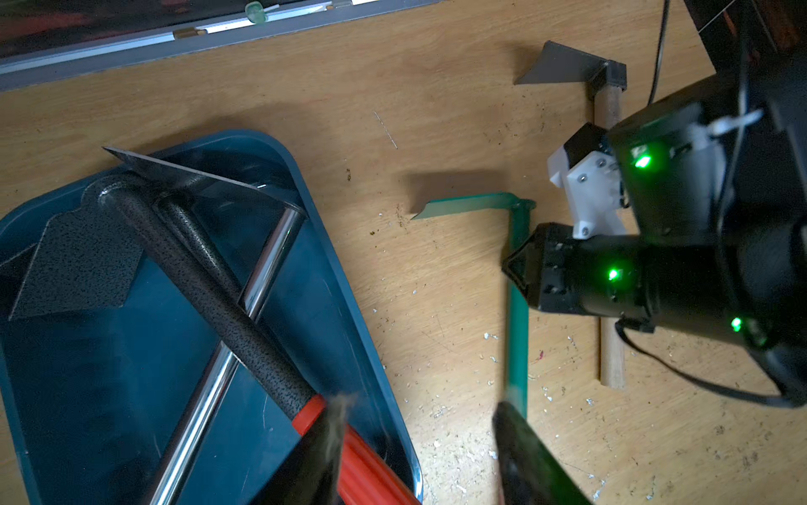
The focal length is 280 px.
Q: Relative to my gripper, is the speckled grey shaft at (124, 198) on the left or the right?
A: left
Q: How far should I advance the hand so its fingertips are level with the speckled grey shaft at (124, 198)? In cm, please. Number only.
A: 16
